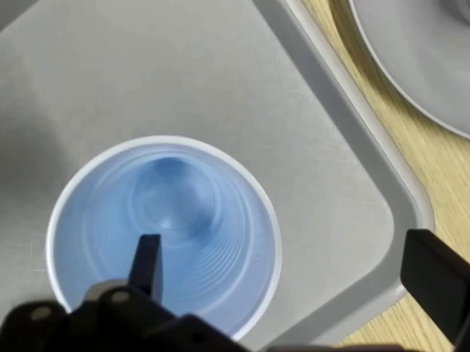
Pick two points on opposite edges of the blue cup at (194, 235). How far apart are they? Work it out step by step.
Real span ≈ 8.9 cm
Endpoints: (53, 211), (281, 250)
Span in pixels = √((281 − 53)² + (250 − 211)²) = 231 px
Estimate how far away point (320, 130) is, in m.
0.288
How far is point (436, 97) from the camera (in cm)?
28.0
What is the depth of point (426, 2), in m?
0.275
